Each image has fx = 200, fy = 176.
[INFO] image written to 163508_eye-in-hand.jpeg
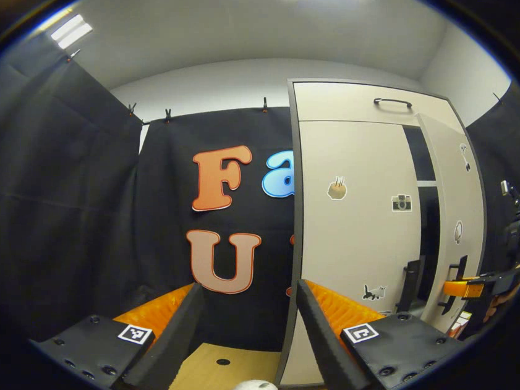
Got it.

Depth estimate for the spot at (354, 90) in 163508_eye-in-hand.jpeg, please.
The spot at (354, 90) in 163508_eye-in-hand.jpeg has a depth from the camera of 406 millimeters.
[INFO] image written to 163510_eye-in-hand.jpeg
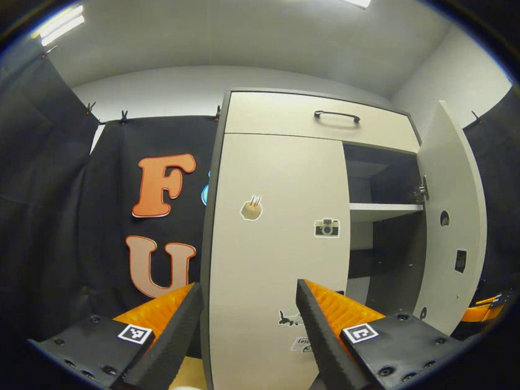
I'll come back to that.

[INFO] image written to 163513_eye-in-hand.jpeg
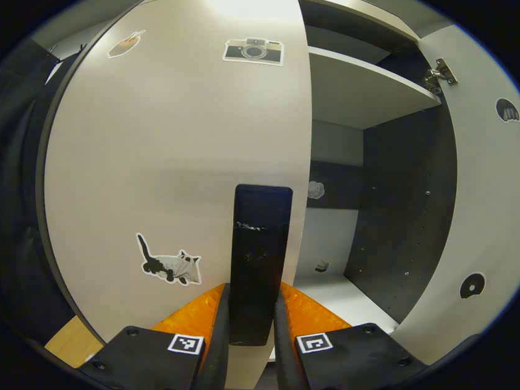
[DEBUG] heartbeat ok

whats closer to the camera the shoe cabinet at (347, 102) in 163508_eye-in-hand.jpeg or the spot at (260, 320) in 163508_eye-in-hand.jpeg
Of the two, the shoe cabinet at (347, 102) in 163508_eye-in-hand.jpeg and the spot at (260, 320) in 163508_eye-in-hand.jpeg, the one nearest the camera is the shoe cabinet at (347, 102) in 163508_eye-in-hand.jpeg.
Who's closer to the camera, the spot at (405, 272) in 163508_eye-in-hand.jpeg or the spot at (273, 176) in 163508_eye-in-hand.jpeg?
From the camera's viewpoint, the closer of the spot at (405, 272) in 163508_eye-in-hand.jpeg and the spot at (273, 176) in 163508_eye-in-hand.jpeg is the spot at (405, 272) in 163508_eye-in-hand.jpeg.
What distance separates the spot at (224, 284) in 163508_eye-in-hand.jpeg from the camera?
The depth of the spot at (224, 284) in 163508_eye-in-hand.jpeg is 787 millimeters.
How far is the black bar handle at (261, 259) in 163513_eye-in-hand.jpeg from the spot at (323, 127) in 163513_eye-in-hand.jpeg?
Between the black bar handle at (261, 259) in 163513_eye-in-hand.jpeg and the spot at (323, 127) in 163513_eye-in-hand.jpeg, the distance is 336 millimeters.
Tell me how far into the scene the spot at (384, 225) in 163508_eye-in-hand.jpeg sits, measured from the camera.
Seen from the camera, the spot at (384, 225) in 163508_eye-in-hand.jpeg lies at a depth of 330 millimeters.
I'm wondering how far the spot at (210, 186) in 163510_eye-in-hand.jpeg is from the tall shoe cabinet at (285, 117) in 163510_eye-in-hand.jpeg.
The distance of the tall shoe cabinet at (285, 117) in 163510_eye-in-hand.jpeg from the spot at (210, 186) in 163510_eye-in-hand.jpeg is about 239 millimeters.
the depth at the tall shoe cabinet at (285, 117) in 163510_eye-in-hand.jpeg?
The tall shoe cabinet at (285, 117) in 163510_eye-in-hand.jpeg appears at a camera distance of 415 millimeters.
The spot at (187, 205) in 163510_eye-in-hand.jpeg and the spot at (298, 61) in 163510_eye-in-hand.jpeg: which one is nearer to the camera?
In the comparison between the spot at (187, 205) in 163510_eye-in-hand.jpeg and the spot at (298, 61) in 163510_eye-in-hand.jpeg, the closer to the camera is the spot at (187, 205) in 163510_eye-in-hand.jpeg.
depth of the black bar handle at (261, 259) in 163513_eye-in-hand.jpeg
The black bar handle at (261, 259) in 163513_eye-in-hand.jpeg lies at roughly 107 millimeters from the camera.
